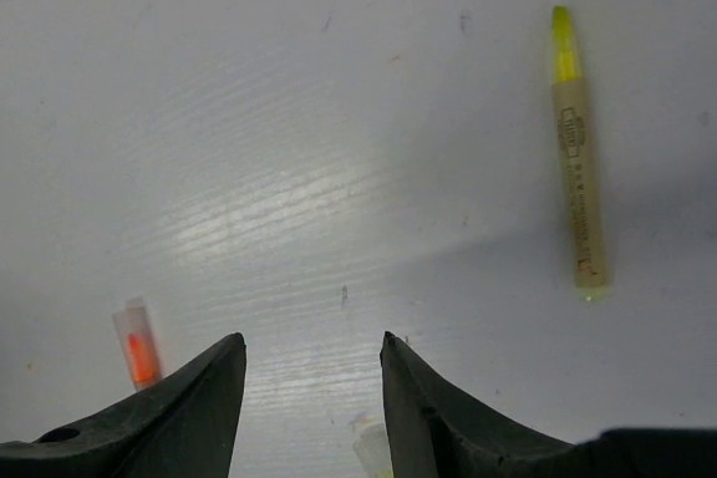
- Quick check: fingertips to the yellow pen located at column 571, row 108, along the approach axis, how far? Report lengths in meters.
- Close to 0.080 m.
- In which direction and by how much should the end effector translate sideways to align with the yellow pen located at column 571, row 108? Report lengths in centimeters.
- Roughly 9.2 cm to the right for the yellow pen located at column 571, row 108.
